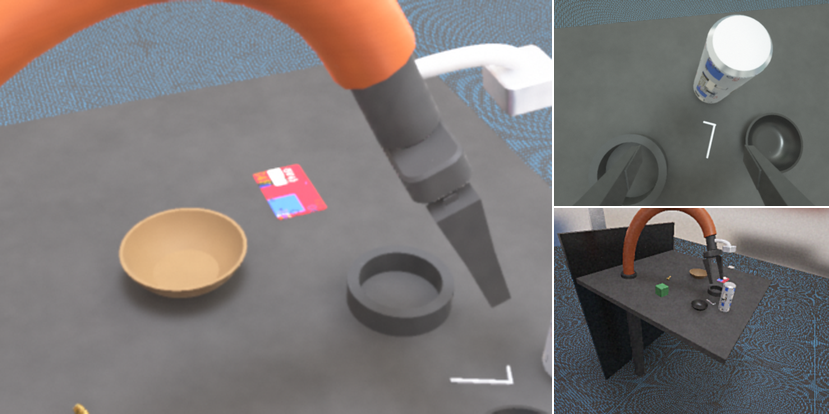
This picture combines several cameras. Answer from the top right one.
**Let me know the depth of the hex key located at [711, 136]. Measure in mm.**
240 mm

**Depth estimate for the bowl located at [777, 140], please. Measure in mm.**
245 mm

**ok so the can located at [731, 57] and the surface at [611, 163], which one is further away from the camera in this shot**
the surface at [611, 163]

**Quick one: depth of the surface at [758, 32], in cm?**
12.5 cm

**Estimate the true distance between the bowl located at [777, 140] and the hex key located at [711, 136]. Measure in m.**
0.100 m

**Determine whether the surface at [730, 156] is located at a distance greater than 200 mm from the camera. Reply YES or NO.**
YES

